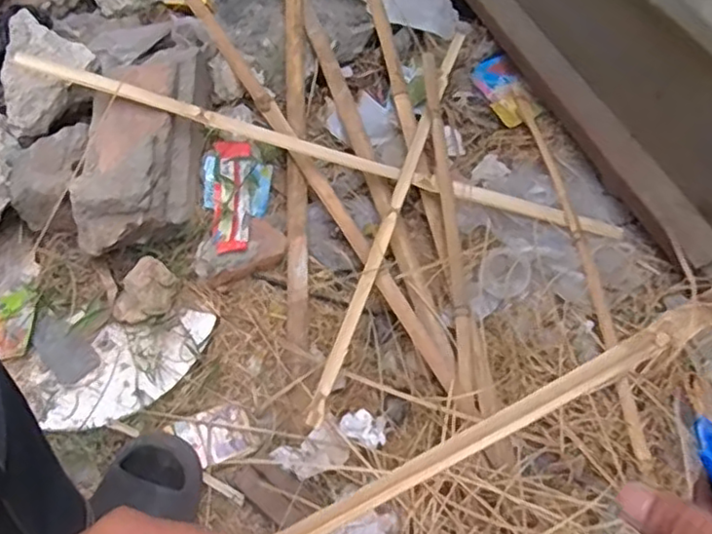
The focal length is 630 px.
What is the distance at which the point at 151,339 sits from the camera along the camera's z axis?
0.858m

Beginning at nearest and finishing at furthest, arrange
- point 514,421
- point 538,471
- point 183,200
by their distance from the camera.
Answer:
1. point 514,421
2. point 538,471
3. point 183,200

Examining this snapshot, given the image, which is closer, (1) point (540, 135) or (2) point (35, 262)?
(2) point (35, 262)

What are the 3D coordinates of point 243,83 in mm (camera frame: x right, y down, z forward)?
(-183, -301, 997)

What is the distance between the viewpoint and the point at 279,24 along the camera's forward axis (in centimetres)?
106.7

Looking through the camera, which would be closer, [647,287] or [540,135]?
[647,287]

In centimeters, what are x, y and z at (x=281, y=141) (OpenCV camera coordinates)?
(-11.1, -18.8, 92.6)

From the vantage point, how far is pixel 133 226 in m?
0.819

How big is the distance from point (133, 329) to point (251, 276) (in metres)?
0.184

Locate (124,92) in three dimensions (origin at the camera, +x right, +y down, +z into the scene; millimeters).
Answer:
(-314, -237, 806)

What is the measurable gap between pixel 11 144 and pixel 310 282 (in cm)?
49.4

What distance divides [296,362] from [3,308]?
43.1 cm

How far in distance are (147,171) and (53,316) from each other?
0.837 feet

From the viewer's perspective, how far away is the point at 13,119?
2.921 ft

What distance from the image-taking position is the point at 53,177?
0.817 m

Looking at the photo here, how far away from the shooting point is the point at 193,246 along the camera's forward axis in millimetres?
925

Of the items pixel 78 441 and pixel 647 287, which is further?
pixel 647 287

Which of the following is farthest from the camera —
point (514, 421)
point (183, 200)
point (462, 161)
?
point (462, 161)

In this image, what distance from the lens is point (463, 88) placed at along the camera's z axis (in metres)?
1.127

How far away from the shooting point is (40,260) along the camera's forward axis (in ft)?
2.893

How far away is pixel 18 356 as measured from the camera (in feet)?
2.706

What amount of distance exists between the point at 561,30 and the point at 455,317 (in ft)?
1.703

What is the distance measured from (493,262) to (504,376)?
15.5 centimetres
